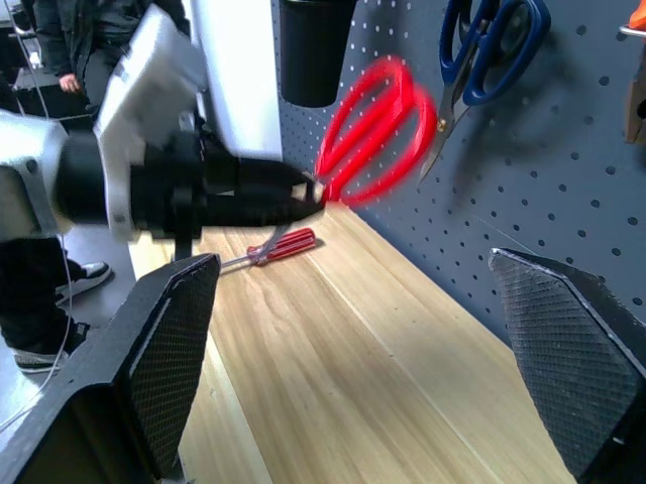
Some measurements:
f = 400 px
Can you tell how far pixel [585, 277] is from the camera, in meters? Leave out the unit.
0.075

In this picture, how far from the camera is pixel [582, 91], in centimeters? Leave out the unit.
25.0

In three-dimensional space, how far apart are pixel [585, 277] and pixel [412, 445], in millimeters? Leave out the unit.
260

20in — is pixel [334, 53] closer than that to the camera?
yep

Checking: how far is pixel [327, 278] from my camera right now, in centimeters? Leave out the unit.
44.6

